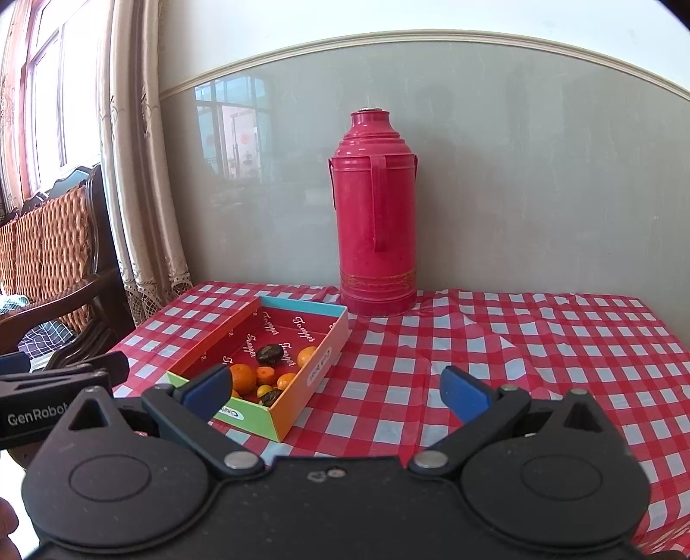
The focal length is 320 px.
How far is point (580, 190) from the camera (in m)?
0.516
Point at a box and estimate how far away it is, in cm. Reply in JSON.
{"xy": [291, 323], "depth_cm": 56.6}
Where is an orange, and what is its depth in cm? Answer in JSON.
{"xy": [243, 376], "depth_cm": 40.4}
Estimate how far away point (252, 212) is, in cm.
75.1
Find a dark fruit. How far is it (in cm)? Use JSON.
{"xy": [269, 354], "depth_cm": 45.9}
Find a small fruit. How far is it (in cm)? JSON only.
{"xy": [267, 376], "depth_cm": 42.7}
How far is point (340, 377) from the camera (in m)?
0.446
